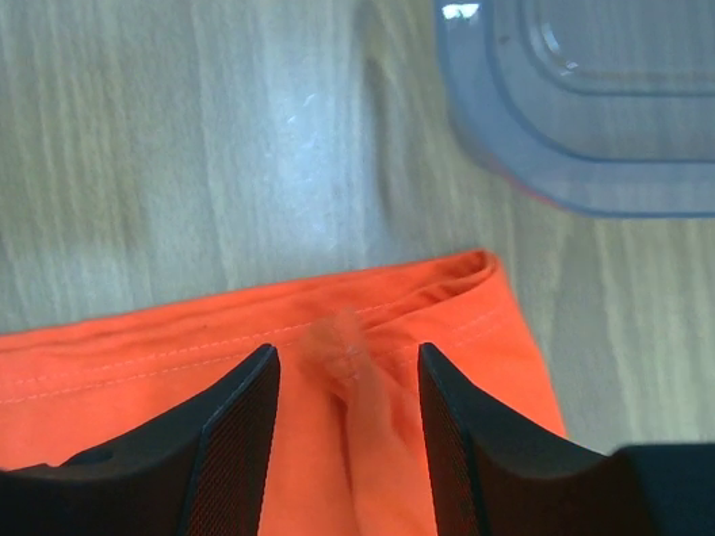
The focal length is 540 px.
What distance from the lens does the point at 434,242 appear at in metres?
0.21

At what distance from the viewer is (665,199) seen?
0.22m

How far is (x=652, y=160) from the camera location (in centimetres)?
21.7

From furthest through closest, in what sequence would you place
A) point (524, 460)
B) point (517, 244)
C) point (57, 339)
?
point (517, 244)
point (57, 339)
point (524, 460)

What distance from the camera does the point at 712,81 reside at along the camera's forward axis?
0.22 metres

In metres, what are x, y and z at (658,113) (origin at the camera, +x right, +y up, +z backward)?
(0.123, 0.063, -0.218)

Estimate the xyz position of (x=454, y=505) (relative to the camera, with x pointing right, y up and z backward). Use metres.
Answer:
(0.016, -0.040, -0.088)

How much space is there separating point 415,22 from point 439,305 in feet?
0.36

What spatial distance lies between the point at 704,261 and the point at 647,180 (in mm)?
42

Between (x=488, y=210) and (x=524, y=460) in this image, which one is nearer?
(x=524, y=460)

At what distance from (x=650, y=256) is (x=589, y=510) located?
204 millimetres

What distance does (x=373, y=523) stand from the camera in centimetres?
20.0

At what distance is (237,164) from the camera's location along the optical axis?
0.657 feet

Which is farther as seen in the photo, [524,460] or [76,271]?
[76,271]

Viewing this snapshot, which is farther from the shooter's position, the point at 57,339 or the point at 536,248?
the point at 536,248

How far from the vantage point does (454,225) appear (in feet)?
0.68

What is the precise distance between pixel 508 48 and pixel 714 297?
13.3 cm

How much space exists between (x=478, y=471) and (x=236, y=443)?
50 millimetres

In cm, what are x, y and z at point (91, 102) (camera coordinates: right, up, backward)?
(-9.6, 6.0, -19.6)

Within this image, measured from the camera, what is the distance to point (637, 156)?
21.6 cm

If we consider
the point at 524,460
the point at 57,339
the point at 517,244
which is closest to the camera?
the point at 524,460

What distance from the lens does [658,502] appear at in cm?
3.2

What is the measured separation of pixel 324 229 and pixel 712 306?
16.4 centimetres
